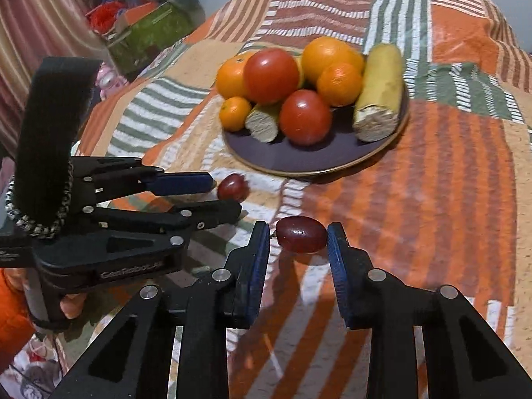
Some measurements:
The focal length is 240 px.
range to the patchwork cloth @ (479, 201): 144mm
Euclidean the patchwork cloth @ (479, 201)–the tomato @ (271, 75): 193mm
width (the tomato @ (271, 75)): 48mm
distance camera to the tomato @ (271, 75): 184mm
